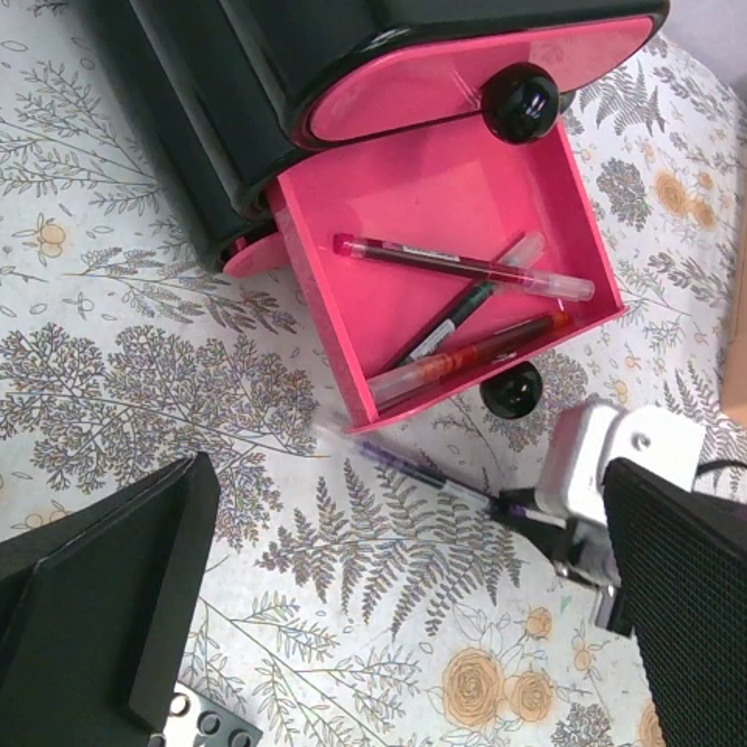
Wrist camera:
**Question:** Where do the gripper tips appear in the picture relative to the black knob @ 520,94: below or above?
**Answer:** below

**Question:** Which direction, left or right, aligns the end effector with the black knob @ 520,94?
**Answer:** right

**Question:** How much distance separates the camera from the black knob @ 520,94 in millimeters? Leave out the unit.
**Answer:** 252

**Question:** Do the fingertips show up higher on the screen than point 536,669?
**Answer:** yes

